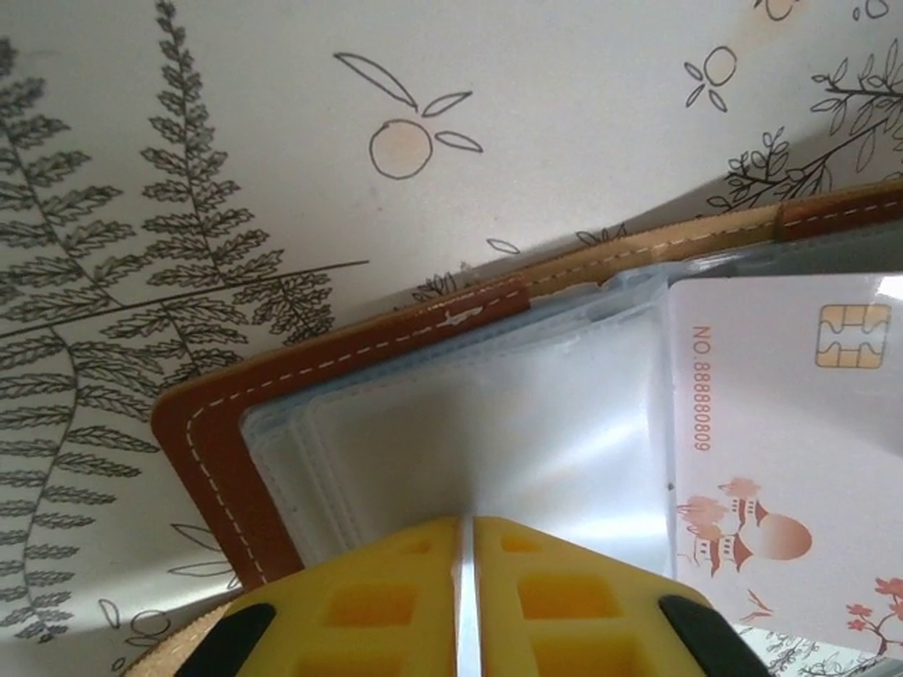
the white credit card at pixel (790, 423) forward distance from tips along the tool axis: 0.3in.
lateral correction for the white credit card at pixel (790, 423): Right.
